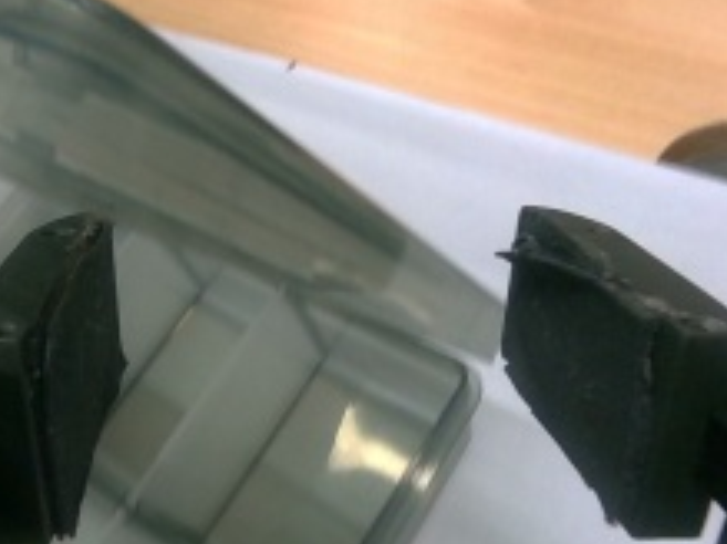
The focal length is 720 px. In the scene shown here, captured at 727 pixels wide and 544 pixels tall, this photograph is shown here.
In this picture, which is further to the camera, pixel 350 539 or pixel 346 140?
pixel 346 140

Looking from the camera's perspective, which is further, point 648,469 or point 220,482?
point 220,482

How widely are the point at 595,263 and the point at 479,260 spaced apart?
0.416ft

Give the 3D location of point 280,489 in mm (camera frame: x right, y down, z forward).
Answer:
(-22, 58, 189)

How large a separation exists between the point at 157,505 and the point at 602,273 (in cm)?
11.7

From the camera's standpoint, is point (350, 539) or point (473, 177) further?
point (473, 177)

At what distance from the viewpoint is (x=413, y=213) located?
0.752 feet

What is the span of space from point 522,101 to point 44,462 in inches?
9.24

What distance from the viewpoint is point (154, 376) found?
0.21 meters

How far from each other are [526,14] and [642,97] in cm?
6.0

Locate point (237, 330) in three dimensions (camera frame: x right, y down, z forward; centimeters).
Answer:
(-3.9, 1.8, 21.7)

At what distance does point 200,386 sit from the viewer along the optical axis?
209mm

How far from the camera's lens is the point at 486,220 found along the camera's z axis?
222mm

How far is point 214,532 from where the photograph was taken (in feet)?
0.61

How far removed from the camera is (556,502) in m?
0.18

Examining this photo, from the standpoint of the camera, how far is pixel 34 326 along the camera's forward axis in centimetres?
7.0

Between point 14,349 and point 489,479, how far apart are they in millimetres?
141

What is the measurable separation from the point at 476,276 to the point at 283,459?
0.07 m

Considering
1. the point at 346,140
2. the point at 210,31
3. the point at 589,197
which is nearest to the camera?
the point at 589,197

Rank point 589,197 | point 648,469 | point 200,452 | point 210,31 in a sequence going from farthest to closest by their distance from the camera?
point 210,31 → point 589,197 → point 200,452 → point 648,469

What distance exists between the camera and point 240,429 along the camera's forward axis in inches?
7.08

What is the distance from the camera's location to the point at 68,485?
0.246 feet

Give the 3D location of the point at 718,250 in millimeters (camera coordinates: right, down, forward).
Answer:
(92, -6, 205)
